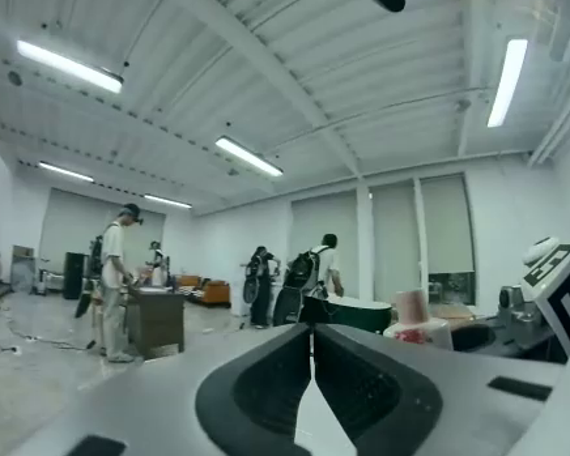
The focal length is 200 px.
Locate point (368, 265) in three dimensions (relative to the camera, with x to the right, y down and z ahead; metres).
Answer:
(1.449, 0.675, 3.243)

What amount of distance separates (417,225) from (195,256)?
6.13 metres

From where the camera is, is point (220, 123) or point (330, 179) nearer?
point (220, 123)

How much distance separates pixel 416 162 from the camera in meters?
2.83

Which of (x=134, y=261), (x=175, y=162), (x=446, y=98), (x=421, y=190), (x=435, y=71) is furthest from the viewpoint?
(x=134, y=261)

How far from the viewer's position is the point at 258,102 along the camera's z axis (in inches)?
84.12

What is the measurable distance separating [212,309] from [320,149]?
4363 millimetres

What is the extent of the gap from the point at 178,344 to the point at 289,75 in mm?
3150

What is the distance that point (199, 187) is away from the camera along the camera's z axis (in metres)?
4.75

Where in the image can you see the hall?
(115, 278)

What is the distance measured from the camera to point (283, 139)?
112.11 inches

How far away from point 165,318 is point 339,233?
3.12 metres

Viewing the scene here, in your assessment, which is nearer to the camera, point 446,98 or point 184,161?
point 446,98

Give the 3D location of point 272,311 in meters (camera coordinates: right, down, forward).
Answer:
(-0.260, 1.596, 3.626)

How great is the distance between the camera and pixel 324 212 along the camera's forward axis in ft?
13.23

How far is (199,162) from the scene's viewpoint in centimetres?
354.7

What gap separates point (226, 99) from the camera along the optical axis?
2.10 meters

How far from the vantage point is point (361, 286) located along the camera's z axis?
10.615 ft
